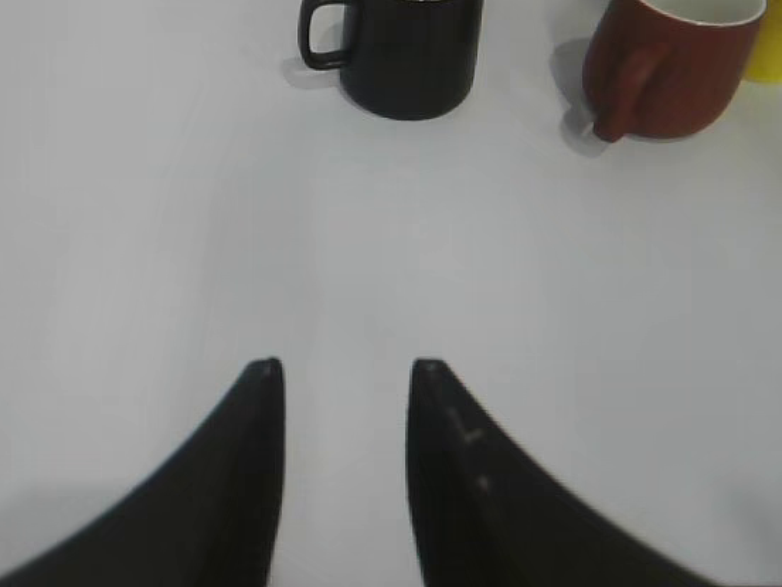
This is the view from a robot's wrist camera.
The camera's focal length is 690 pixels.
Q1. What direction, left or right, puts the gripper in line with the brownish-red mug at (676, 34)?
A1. right

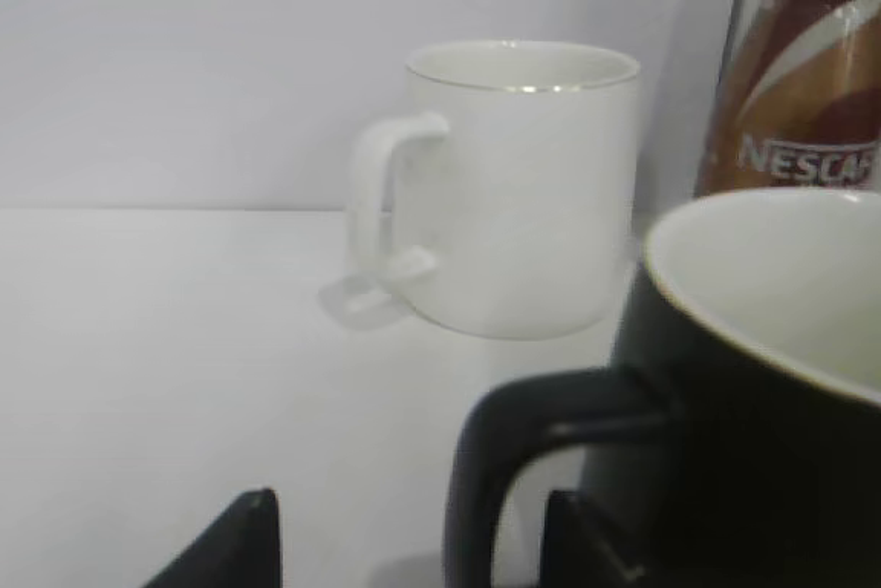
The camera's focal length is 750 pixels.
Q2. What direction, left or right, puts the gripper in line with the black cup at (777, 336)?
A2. right

